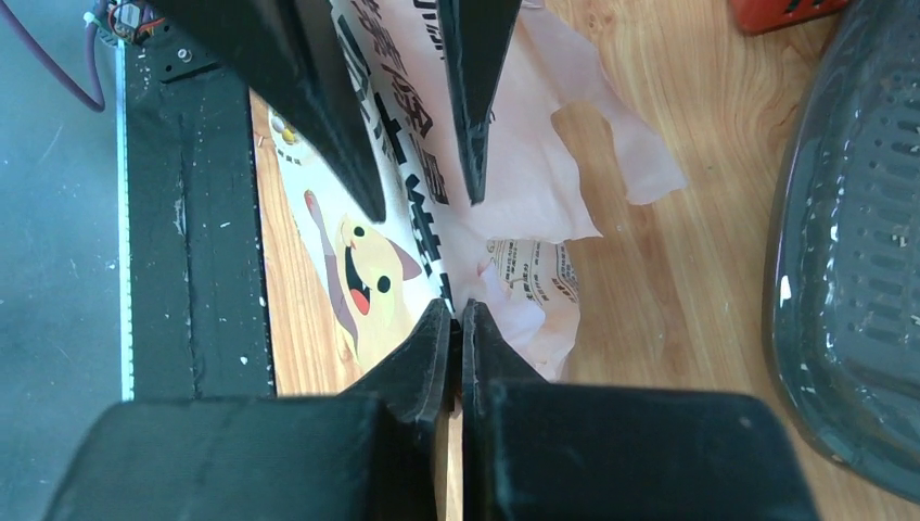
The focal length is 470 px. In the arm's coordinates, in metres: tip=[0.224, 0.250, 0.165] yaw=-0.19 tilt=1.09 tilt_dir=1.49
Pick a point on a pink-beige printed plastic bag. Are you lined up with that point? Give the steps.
Pink-beige printed plastic bag: at (487, 255)
Going straight down, the gripper lands at: (499, 334)
Gap right in the picture: about 0.014 m, after correcting for the viewing angle (in raw pixels, the point is left of the landing spot)
Gap up in the picture: about 0.022 m
Picture right, in the arm's axes = (cos(yaw), sin(yaw)) = (cos(-0.19), sin(-0.19)) = (0.982, -0.189)
Picture up, in the arm's axes = (-sin(yaw), cos(yaw)) = (0.189, 0.982)
Move = gap right * picture right + gap up * picture up = 0.014 * (0.982, -0.189) + 0.022 * (0.189, 0.982) = (0.018, 0.019) m
New position = tip + move = (0.224, 0.250) + (0.018, 0.019) = (0.242, 0.269) m
Length of the move = sqrt(0.018^2 + 0.019^2) = 0.026 m
Lined up (within 0.02 m)? 0.026 >= 0.02, so no
